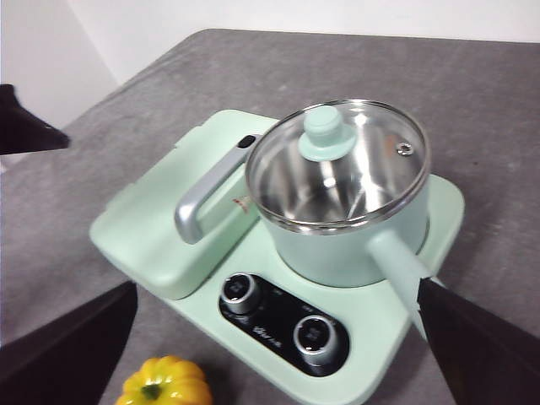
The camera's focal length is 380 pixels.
[request] To point the jaws dead-on at the yellow pumpkin at 170,380, how much should they move horizontally and vertically in the gripper's frame, in cm? Format: JSON Count right and down as positive.
[reply] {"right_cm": -9.3, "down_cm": 19.2}
[request] how much further forward from the jaw tips to the lid at 340,164
Measure in cm. Format: JSON
[reply] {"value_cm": 18.6}
[request] What is the forward (approach-axis) distance from the jaw tips to the yellow pumpkin at 170,380, in cm? Format: JSON
[reply] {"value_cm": 14.9}
[request] Looking at this frame, should the TCP go left to align with the lid at 340,164? Format: JSON
[reply] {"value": false}
